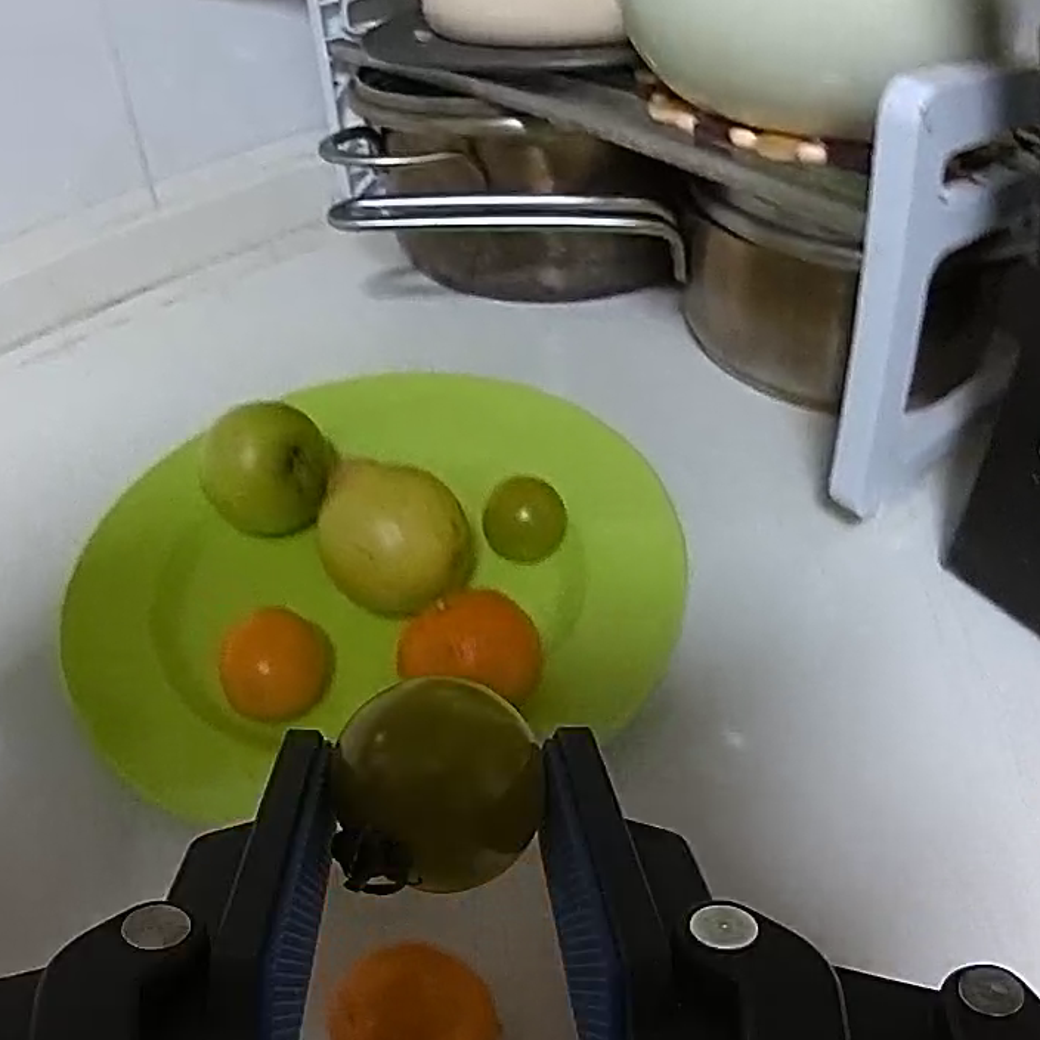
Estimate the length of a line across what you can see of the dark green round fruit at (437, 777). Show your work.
Actual size ≈ 2.8 cm
Edges: (437, 677), (437, 893)
Apparent size = 893 - 677 = 216 px
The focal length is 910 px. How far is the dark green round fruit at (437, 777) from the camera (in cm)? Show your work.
Depth = focal length · actual size / apparent size = 910 · 2.8 / 216 = 11.8 cm
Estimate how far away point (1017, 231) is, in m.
0.29
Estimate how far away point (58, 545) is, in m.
0.37
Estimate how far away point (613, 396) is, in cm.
40.0
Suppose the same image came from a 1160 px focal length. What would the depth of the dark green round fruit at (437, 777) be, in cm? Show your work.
Depth = focal length · actual size / apparent size = 1160 · 2.8 / 216 = 15.0 cm
